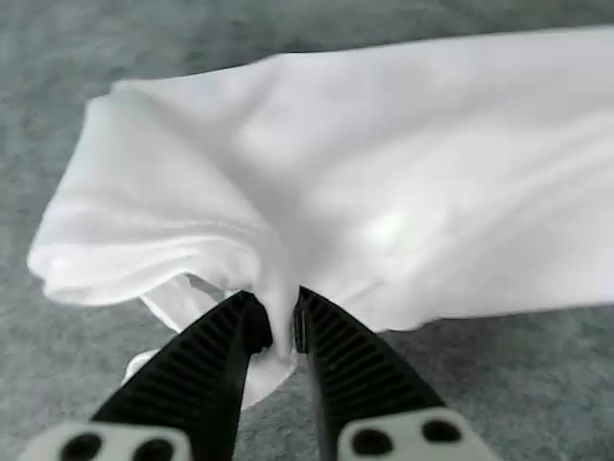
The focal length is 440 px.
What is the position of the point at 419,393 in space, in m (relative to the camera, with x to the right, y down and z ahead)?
(0.024, 0.032, 0.085)

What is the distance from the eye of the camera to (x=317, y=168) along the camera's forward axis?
7.77 inches

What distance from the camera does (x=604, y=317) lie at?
0.761 ft

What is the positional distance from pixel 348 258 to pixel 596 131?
0.391 ft

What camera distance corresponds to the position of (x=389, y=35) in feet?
0.586

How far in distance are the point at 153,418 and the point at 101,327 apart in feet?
0.566

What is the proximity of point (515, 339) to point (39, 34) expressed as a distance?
10.60 inches

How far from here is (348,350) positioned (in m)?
0.099

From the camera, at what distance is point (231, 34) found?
17.8 cm

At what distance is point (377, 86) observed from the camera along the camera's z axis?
0.186 meters

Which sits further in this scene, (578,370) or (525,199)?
(578,370)

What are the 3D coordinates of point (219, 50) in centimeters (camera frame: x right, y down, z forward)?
(-3.1, -7.2, 18.0)

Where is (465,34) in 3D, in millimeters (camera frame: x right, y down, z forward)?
(70, -78, 179)

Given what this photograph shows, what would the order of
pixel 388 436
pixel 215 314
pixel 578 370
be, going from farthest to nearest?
1. pixel 578 370
2. pixel 215 314
3. pixel 388 436

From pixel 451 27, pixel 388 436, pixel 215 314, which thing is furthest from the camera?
pixel 451 27

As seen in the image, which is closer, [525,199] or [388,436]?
[388,436]

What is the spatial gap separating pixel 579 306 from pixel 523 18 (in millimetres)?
146

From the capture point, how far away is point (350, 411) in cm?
8.2

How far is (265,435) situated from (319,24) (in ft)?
0.739

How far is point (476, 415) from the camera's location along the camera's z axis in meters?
0.257

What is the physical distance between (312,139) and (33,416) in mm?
229

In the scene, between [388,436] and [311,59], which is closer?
[388,436]

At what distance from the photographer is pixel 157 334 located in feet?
0.772
